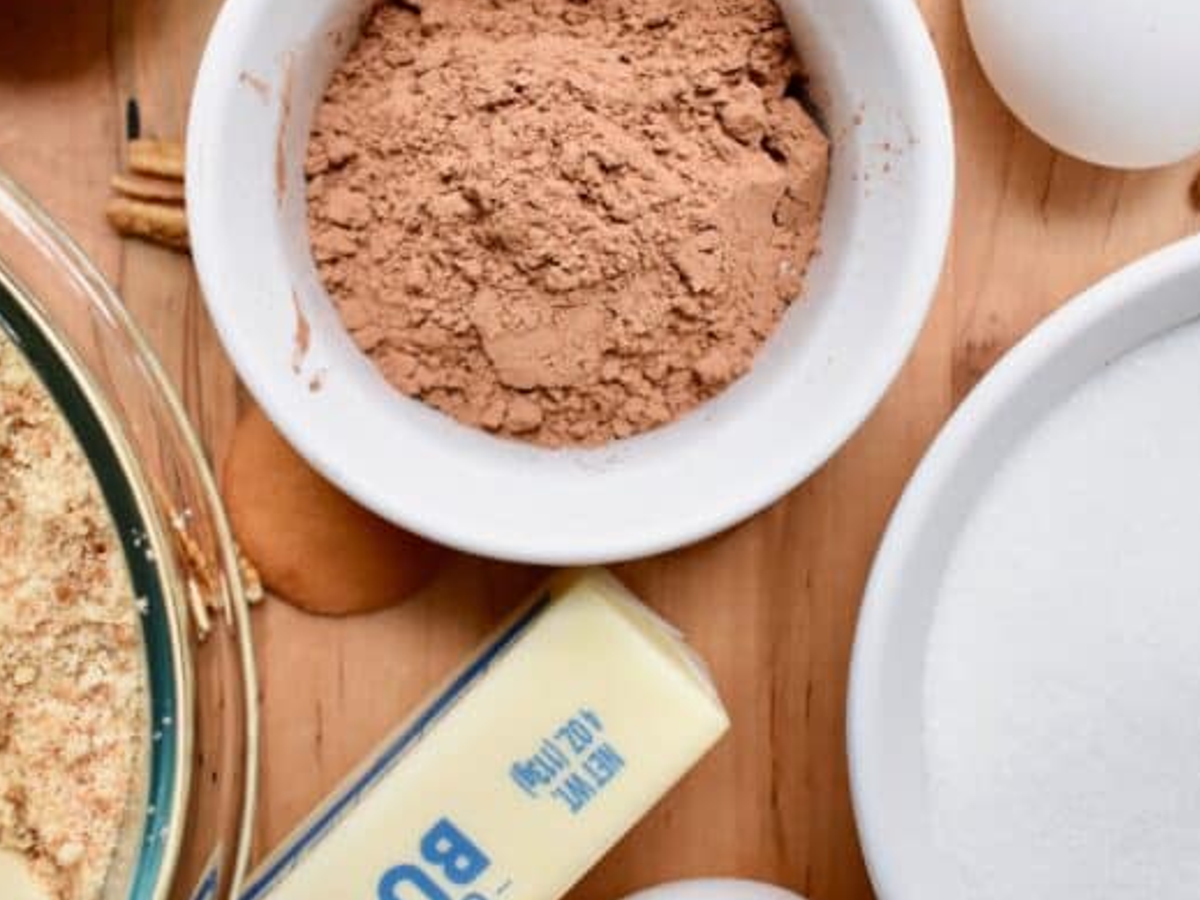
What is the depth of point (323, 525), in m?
0.412
